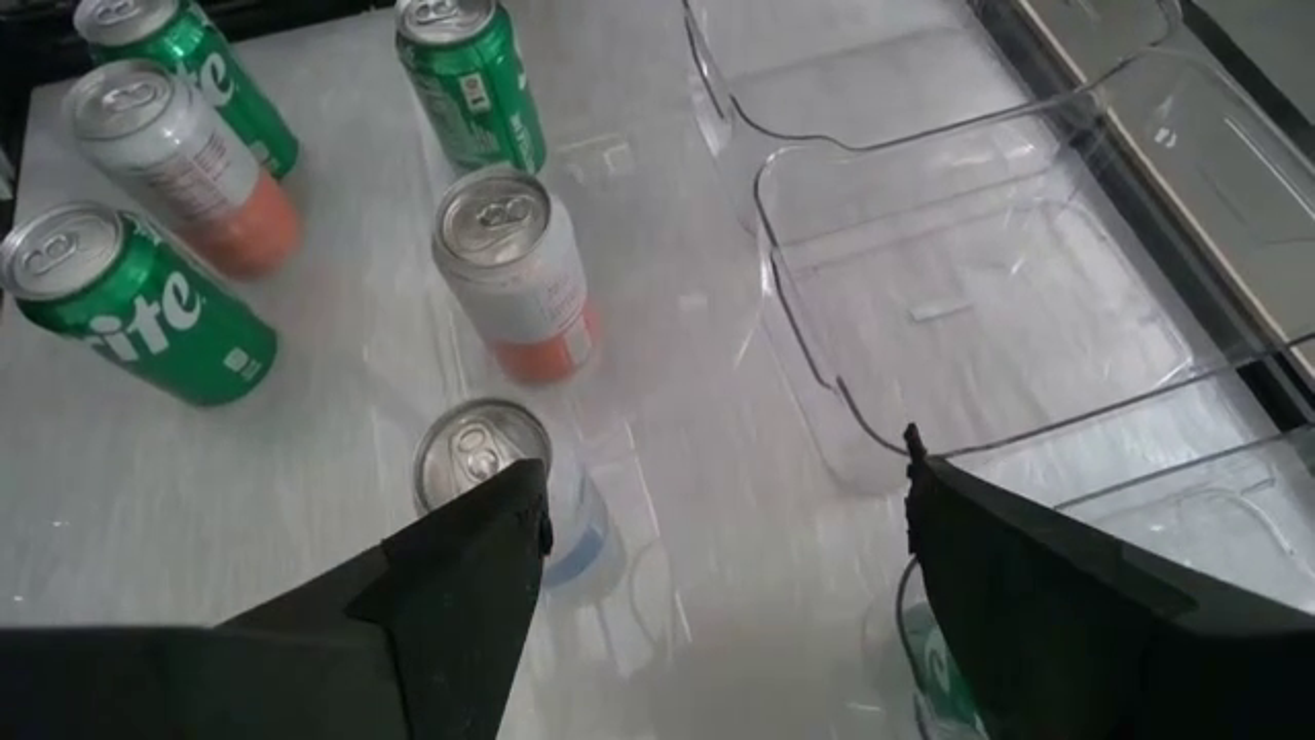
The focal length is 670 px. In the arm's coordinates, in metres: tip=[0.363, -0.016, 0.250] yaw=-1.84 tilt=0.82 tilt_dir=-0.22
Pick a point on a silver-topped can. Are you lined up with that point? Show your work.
Silver-topped can: at (508, 264)
Spot straight below the gripper: (718, 632)
Gap right in the image ≈ -0.089 m
Gap up in the image ≈ 0.139 m
Image right, in the arm's axes = (cos(yaw), sin(yaw)) = (cos(-1.84), sin(-1.84)) = (-0.266, -0.964)
Image up, in the arm's axes = (-sin(yaw), cos(yaw)) = (0.964, -0.266)
Move = gap right · image right + gap up · image up = -0.089 · (-0.266, -0.964) + 0.139 · (0.964, -0.266) = (0.158, 0.049) m
New position = tip + move = (0.363, -0.016) + (0.158, 0.049) = (0.521, 0.033) m
Distance to move = √(0.158² + 0.049²) = 0.165 m
Lined up (within 0.02 m)? 0.165 ≥ 0.02, so no
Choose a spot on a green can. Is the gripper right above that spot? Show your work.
Green can: at (107, 286)
Spot straight below the gripper: (718, 632)
Gap right in the image ≈ -0.272 m
Gap up in the image ≈ 0.133 m
Image right, in the arm's axes = (cos(yaw), sin(yaw)) = (cos(-1.84), sin(-1.84)) = (-0.266, -0.964)
Image up, in the arm's axes = (-sin(yaw), cos(yaw)) = (0.964, -0.266)
Move = gap right · image right + gap up · image up = -0.272 · (-0.266, -0.964) + 0.133 · (0.964, -0.266) = (0.201, 0.227) m
New position = tip + move = (0.363, -0.016) + (0.201, 0.227) = (0.564, 0.211) m
Distance to move = √(0.201² + 0.227²) = 0.303 m
Lined up (within 0.02 m)? 0.303 ≥ 0.02, so no
